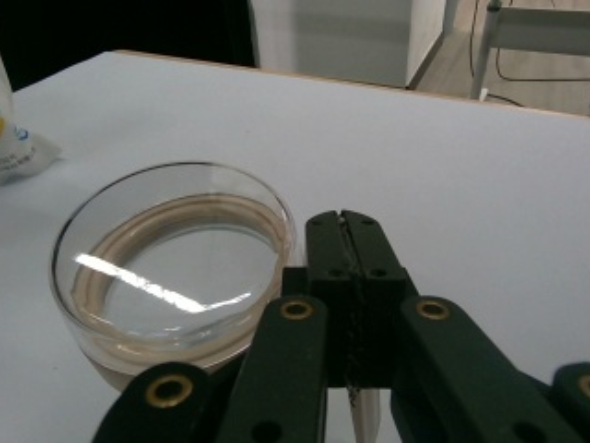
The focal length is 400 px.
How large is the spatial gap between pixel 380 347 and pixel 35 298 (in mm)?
257

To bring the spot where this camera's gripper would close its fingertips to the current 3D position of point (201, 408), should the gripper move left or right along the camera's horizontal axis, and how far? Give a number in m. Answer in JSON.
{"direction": "left", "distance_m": 0.024}

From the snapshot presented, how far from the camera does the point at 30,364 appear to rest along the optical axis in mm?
223

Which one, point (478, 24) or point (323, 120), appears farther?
point (478, 24)

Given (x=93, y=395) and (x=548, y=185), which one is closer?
(x=93, y=395)

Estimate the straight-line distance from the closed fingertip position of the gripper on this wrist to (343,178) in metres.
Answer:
0.22

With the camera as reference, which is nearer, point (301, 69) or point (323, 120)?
point (323, 120)

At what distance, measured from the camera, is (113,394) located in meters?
0.21

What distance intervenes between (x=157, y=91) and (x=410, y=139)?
307 millimetres

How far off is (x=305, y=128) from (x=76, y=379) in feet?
0.90

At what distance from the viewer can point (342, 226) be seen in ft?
0.36

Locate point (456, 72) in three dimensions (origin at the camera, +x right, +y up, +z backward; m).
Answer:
(0.791, 0.728, -1.936)

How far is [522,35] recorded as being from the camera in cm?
139.6

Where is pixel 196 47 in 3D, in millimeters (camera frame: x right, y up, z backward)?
(-333, 591, -1361)

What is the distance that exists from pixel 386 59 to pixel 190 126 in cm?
143.6

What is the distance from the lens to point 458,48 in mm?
2163

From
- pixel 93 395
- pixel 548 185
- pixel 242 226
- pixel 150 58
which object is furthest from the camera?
pixel 150 58

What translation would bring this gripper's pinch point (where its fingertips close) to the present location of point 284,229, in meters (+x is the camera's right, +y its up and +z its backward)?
(-0.015, 0.003, -0.037)

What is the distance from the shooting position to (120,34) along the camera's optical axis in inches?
47.60

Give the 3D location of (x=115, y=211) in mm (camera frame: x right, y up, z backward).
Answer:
(-65, 4, -148)

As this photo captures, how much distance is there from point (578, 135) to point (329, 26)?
4.874 ft

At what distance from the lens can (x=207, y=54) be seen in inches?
54.78

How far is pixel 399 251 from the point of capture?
0.26m

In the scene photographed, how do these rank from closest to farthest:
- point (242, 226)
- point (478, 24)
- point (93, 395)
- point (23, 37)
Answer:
point (242, 226)
point (93, 395)
point (23, 37)
point (478, 24)

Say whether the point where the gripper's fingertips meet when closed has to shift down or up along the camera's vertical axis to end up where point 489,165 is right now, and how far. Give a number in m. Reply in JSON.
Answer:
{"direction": "up", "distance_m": 0.052}

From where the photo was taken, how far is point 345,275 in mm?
80

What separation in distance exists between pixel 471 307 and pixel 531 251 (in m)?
0.06
